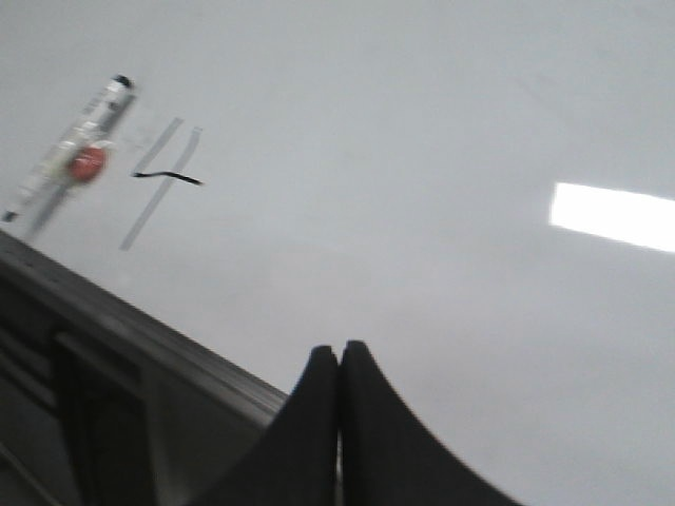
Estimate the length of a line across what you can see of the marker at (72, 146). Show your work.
Real span ≈ 12.9 cm
Opposite edges: (11, 220), (129, 80)
Span in the image = sqrt((129 - 11)^2 + (220 - 80)^2) = 183 px
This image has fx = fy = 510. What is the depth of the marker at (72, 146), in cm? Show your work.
Depth = focal length * real span / span in the image = 510 * 12.9 / 183 = 36.0 cm
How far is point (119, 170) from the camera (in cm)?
36.6
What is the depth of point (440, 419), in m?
0.218
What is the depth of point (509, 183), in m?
0.251
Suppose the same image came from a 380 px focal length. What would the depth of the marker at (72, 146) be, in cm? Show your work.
Depth = focal length * real span / span in the image = 380 * 12.9 / 183 = 26.8 cm
